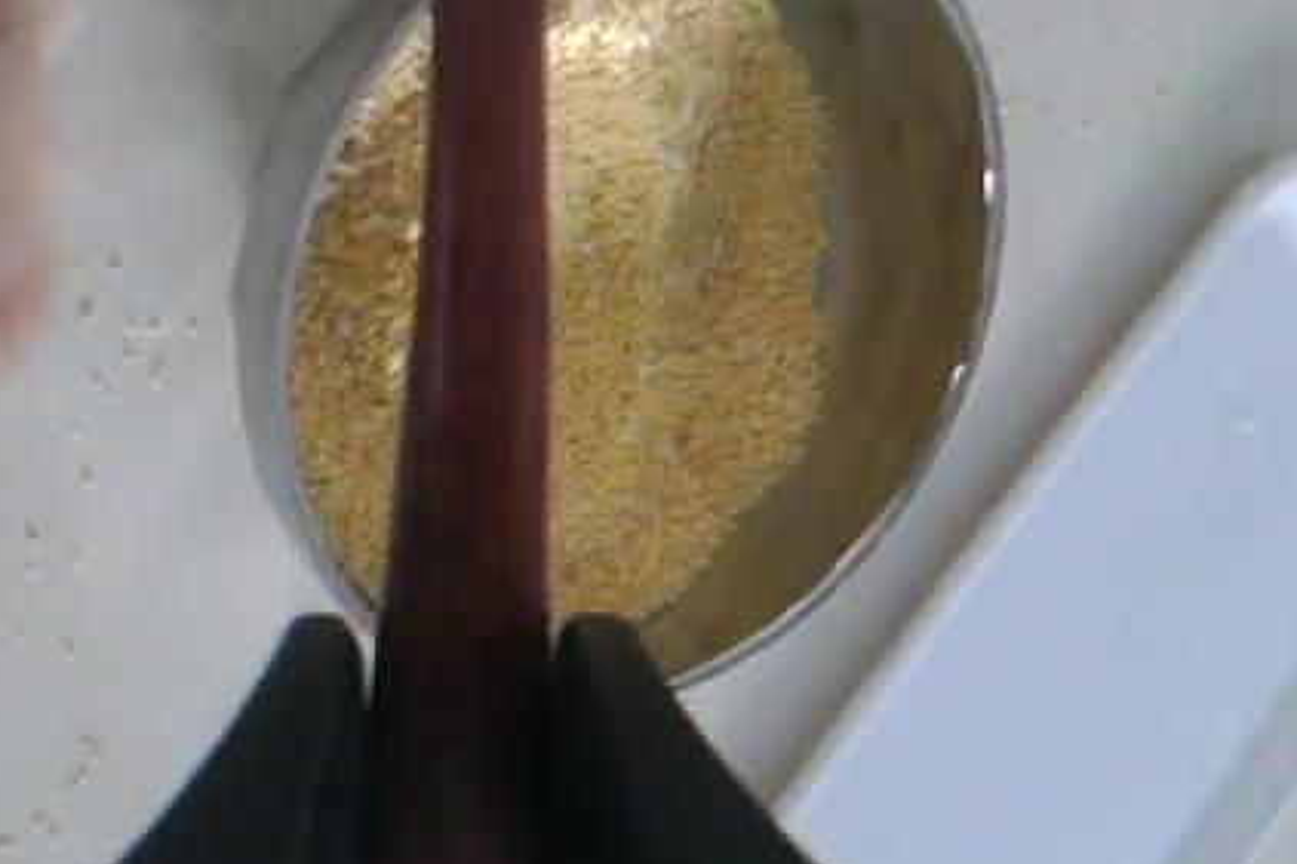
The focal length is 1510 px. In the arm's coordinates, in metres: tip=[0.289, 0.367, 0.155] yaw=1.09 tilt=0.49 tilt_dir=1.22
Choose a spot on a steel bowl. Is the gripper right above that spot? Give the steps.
Steel bowl: at (868, 4)
Going straight down, the gripper lands at: (2, 265)
Error right in the picture: about 0.128 m
Error up in the picture: about 0.044 m
Picture right, in the arm's axes = (cos(yaw), sin(yaw)) = (cos(1.09), sin(1.09)) = (0.462, 0.887)
Picture up, in the arm's axes = (-sin(yaw), cos(yaw)) = (-0.887, 0.462)
Move = error right * picture right + error up * picture up = 0.128 * (0.462, 0.887) + 0.044 * (-0.887, 0.462) = (0.020, 0.134) m
Goal = tip + move = (0.289, 0.367) + (0.020, 0.134) = (0.309, 0.501) m
Length of the move = sqrt(0.020^2 + 0.134^2) = 0.135 m
Lined up (within 0.02 m)? 0.135 >= 0.02, so no
